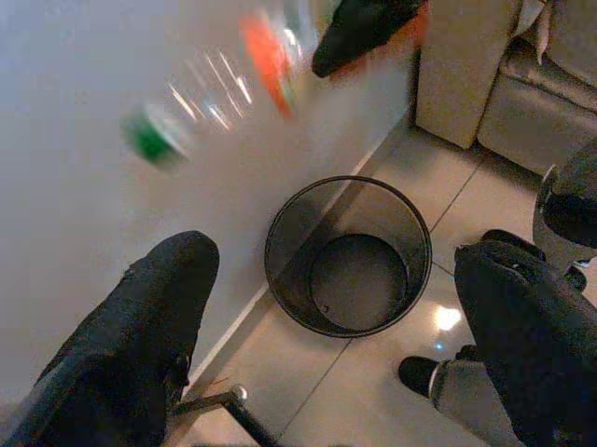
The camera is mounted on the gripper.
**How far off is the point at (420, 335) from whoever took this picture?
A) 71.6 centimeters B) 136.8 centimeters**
A

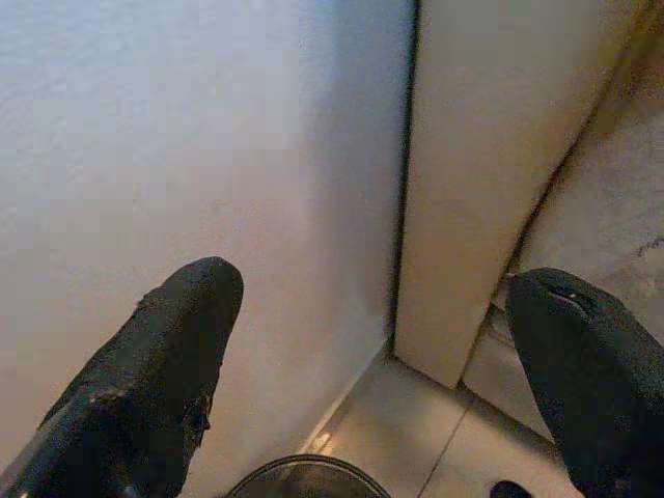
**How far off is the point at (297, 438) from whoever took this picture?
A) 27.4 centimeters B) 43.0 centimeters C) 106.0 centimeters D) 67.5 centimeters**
D

